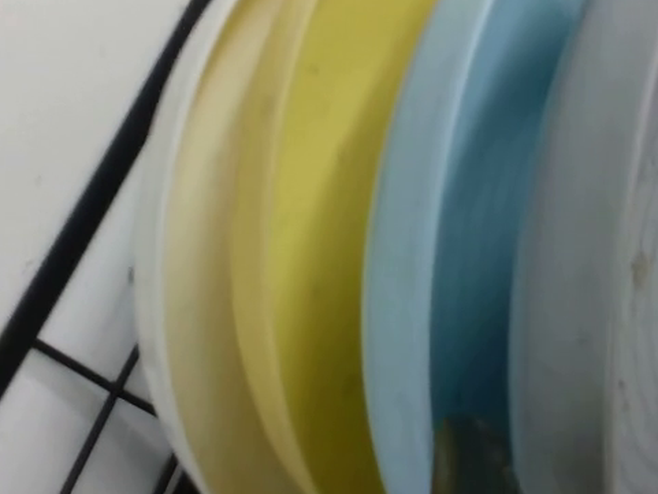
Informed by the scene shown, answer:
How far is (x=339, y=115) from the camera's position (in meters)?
0.17

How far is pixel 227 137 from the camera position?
0.18 meters

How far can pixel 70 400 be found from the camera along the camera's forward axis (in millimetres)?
308

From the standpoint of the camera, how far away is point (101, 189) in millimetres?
300

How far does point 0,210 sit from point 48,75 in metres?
0.05

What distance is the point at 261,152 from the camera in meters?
0.16

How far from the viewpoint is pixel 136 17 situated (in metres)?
0.30

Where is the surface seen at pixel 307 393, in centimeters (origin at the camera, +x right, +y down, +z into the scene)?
(-0.5, 3.0, 17.2)

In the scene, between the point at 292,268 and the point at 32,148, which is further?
the point at 32,148

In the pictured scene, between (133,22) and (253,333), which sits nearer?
(253,333)

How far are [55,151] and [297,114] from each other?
0.474 feet

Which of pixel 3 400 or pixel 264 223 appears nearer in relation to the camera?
pixel 264 223

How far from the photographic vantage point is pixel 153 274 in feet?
0.58

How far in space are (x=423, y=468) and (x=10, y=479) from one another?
19.8 cm

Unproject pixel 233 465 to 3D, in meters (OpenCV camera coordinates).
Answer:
(-0.021, 0.049, 0.185)

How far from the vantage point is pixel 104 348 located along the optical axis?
1.035 ft
